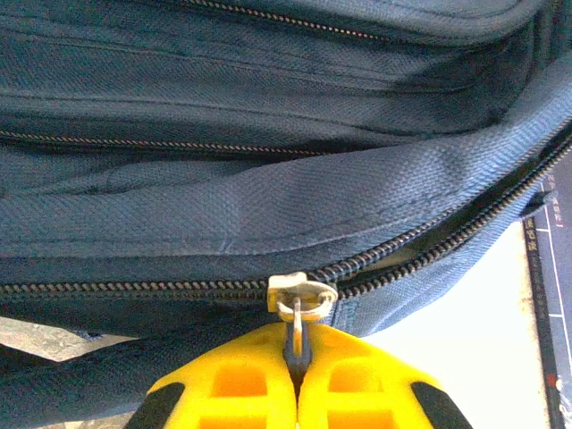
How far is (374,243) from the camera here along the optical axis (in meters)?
0.09

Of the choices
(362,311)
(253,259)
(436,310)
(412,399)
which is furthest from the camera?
(436,310)

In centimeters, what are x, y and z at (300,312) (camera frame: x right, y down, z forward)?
(0.2, 2.1, 7.7)

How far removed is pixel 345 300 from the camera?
94 mm

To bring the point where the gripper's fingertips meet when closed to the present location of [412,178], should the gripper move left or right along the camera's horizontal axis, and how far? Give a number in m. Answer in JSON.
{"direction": "right", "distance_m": 0.027}

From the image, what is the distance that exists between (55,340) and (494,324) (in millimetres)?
217

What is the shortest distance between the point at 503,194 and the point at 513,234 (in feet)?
0.42

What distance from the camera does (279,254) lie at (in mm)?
81

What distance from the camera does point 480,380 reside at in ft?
0.60

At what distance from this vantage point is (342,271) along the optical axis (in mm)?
85

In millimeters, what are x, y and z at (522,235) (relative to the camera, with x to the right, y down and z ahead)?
(142, 12, 213)

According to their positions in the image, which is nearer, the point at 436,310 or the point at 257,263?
the point at 257,263

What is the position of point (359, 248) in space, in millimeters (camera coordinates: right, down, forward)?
(17, 8, 85)

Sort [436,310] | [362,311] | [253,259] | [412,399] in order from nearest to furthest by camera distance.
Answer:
[412,399] → [253,259] → [362,311] → [436,310]

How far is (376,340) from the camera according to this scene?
6.92 inches

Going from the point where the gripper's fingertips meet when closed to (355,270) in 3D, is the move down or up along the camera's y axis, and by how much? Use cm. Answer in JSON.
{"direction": "up", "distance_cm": 2.1}

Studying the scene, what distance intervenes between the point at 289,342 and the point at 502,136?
0.07m

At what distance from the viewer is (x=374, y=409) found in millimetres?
58

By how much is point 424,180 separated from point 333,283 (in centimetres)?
3.3

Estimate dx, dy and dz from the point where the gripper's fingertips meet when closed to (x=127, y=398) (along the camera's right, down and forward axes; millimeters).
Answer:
(-46, 15, 2)

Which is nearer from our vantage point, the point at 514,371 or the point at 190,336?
the point at 190,336

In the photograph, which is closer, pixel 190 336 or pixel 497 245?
pixel 190 336

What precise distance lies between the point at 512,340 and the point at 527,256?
0.170 ft

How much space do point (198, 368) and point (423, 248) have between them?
0.214ft

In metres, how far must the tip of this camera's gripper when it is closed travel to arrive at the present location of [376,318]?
0.03

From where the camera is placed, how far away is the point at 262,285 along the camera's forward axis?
8.4cm

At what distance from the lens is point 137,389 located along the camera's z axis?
3.75 inches
